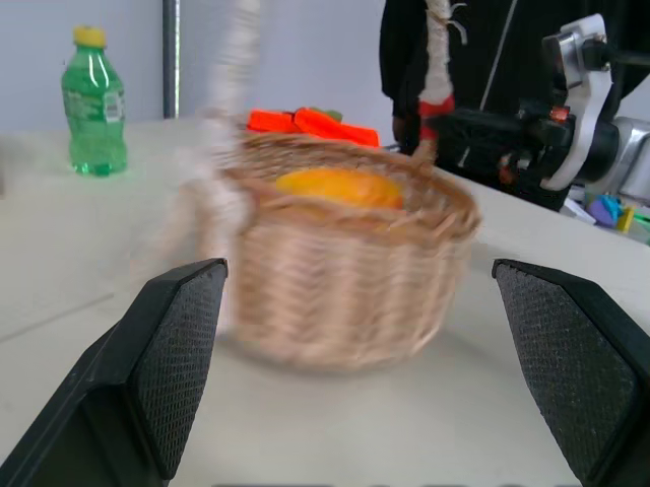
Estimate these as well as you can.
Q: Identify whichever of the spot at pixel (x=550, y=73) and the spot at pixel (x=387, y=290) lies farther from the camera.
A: the spot at pixel (x=550, y=73)
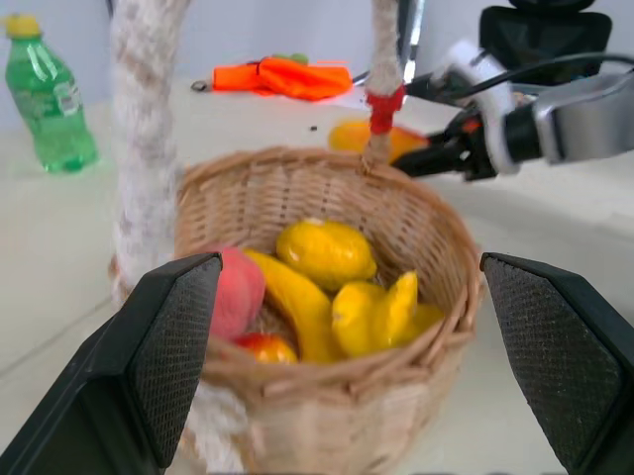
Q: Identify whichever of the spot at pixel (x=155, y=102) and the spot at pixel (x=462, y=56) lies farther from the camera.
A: the spot at pixel (x=462, y=56)
